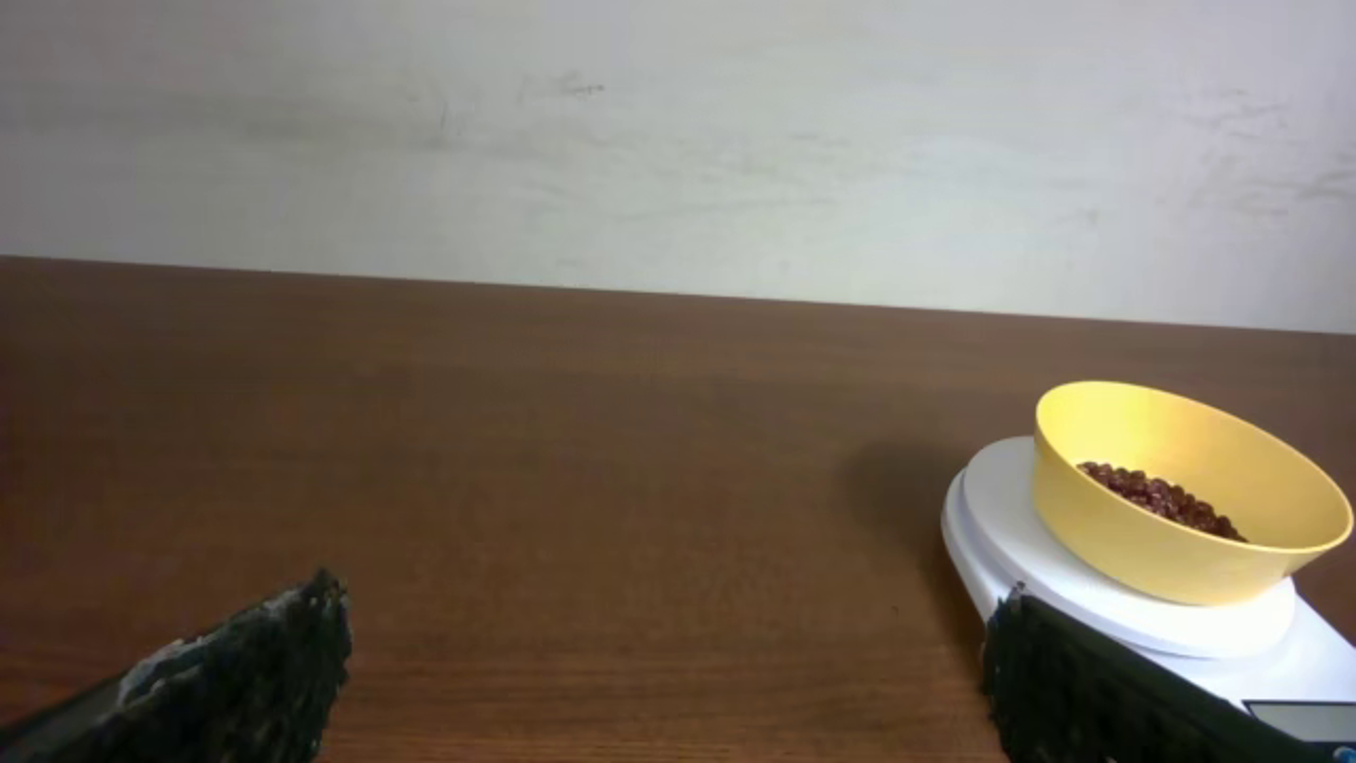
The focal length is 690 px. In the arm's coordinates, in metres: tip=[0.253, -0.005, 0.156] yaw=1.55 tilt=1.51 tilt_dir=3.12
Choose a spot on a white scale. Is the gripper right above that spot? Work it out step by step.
White scale: at (1255, 649)
Going straight down, the gripper lands: below the image
Offset right in the image ~ 0.245 m
Offset up in the image ~ 0.123 m
Image right, in the arm's axes = (cos(yaw), sin(yaw)) = (cos(1.55), sin(1.55)) = (0.021, 1.000)
Image up, in the arm's axes = (-sin(yaw), cos(yaw)) = (-1.000, 0.021)
Move = offset right * image right + offset up * image up = 0.245 * (0.021, 1.000) + 0.123 * (-1.000, 0.021) = (-0.118, 0.248) m
Goal = tip + move = (0.253, -0.005) + (-0.118, 0.248) = (0.135, 0.243) m
Length of the move = sqrt((-0.118)**2 + 0.248**2) = 0.275 m
Lined up (within 0.02 m)? 0.275 >= 0.02, so no
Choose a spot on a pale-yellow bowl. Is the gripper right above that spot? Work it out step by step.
Pale-yellow bowl: at (1123, 424)
Going straight down, the gripper lands: below the image
Offset right in the image ~ 0.236 m
Offset up in the image ~ 0.230 m
Image right, in the arm's axes = (cos(yaw), sin(yaw)) = (cos(1.55), sin(1.55)) = (0.021, 1.000)
Image up, in the arm's axes = (-sin(yaw), cos(yaw)) = (-1.000, 0.021)
Move = offset right * image right + offset up * image up = 0.236 * (0.021, 1.000) + 0.230 * (-1.000, 0.021) = (-0.225, 0.241) m
Goal = tip + move = (0.253, -0.005) + (-0.225, 0.241) = (0.028, 0.236) m
Length of the move = sqrt((-0.225)**2 + 0.241**2) = 0.330 m
Lined up (within 0.02 m)? 0.330 >= 0.02, so no
